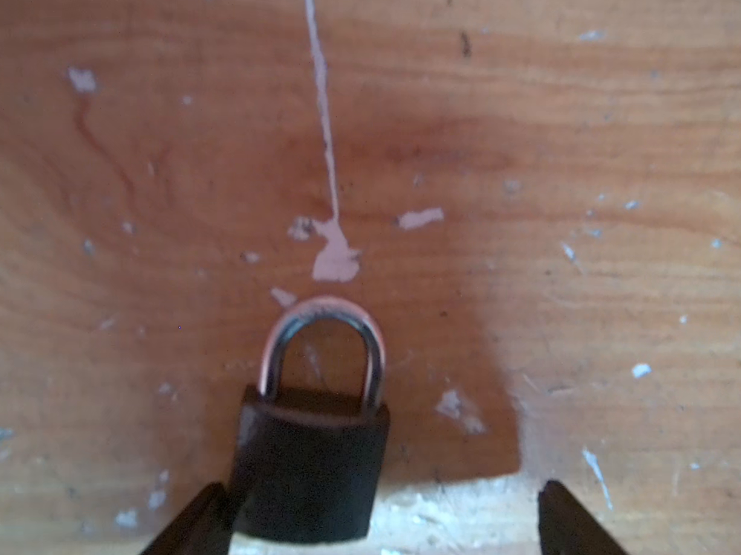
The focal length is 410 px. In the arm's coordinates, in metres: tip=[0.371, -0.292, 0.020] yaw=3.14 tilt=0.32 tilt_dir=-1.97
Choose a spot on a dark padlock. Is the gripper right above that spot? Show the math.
Dark padlock: pixel (313, 437)
Where the gripper would land: (377, 503)
Offset right in the picture ≈ -0.014 m
Offset up in the picture ≈ 0.019 m
Picture right, in the arm's axes = (cos(yaw), sin(yaw)) = (cos(3.14), sin(3.14)) = (-1.000, 0.002)
Picture up, in the arm's axes = (-sin(yaw), cos(yaw)) = (-0.002, -1.000)
Move = offset right × picture right + offset up × picture up = -0.014 × (-1.000, 0.002) + 0.019 × (-0.002, -1.000) = (0.014, -0.019) m
Target = tip + move = (0.371, -0.292) + (0.014, -0.019) = (0.385, -0.311) m
Length of the move = √(0.014² + (-0.019)²) = 0.024 m
Lined up (within 0.02 m)? 0.024 ≥ 0.02, so no
